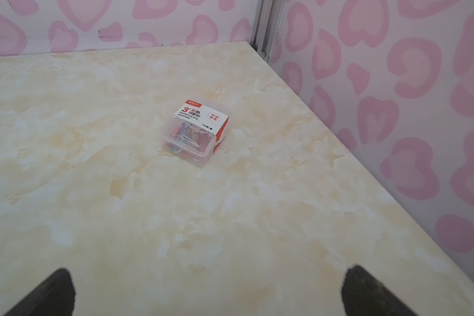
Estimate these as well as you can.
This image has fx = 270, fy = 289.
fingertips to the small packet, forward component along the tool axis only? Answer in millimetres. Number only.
170
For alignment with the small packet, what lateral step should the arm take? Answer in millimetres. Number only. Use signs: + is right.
-6
